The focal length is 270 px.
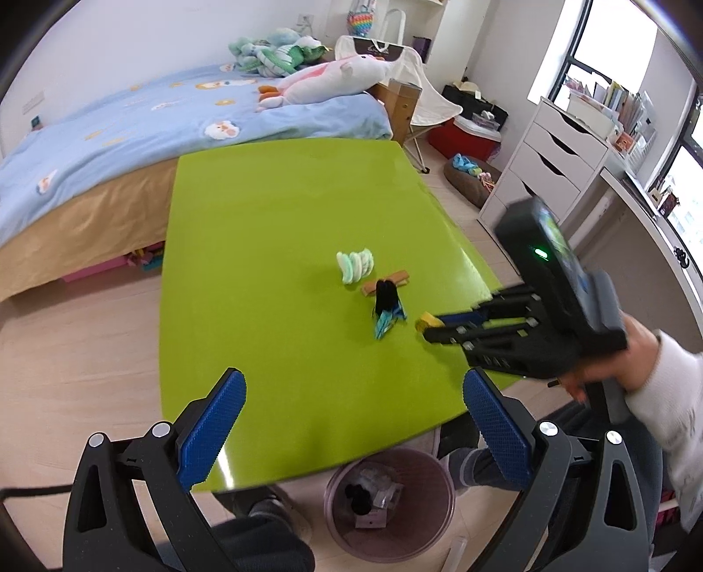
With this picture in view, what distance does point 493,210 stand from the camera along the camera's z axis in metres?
1.06

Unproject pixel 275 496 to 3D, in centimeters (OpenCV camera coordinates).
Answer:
(-15.3, 38.4, 40.3)

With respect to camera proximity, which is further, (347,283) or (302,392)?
(347,283)

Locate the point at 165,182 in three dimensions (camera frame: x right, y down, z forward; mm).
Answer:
(-430, -261, 462)

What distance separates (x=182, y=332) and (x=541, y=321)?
0.33 metres

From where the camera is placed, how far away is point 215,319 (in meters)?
0.26

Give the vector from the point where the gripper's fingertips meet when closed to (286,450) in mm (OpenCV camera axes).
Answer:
(-58, 96, 70)

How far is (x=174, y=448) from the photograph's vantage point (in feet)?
0.20

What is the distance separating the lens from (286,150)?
47.2 cm

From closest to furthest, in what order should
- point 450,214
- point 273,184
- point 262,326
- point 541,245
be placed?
point 541,245 < point 262,326 < point 273,184 < point 450,214

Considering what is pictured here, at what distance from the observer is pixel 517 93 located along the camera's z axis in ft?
3.63

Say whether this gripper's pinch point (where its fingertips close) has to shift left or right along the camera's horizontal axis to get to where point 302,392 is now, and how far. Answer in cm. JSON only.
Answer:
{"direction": "left", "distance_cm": 4.8}

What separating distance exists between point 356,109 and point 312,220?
15.79 inches

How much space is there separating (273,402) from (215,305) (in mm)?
125

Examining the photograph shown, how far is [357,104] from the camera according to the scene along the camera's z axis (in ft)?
1.81

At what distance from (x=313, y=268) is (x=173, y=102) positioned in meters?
0.94

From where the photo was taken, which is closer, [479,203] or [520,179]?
[520,179]

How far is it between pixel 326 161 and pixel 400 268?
0.919 feet

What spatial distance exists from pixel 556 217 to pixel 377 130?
730mm

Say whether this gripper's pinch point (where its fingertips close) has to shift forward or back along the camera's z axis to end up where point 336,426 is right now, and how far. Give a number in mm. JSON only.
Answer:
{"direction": "forward", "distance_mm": 91}

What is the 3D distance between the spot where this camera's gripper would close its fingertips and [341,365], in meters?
0.13

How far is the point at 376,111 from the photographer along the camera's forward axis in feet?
1.80

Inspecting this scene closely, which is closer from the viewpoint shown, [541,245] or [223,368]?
[541,245]

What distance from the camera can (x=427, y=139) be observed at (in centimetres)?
161.8

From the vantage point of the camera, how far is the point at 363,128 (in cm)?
55.6

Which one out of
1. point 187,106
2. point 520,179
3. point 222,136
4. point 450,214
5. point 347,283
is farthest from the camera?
point 450,214

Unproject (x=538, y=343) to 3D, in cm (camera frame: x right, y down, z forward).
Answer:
(11.7, 2.9, 14.2)
